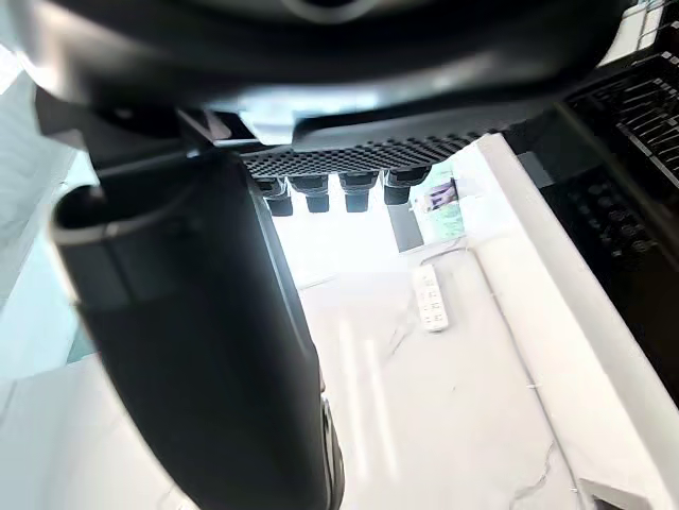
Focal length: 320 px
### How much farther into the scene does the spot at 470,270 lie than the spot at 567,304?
646 millimetres

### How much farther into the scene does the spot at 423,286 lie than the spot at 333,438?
948 millimetres

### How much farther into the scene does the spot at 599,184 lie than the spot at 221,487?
423 millimetres

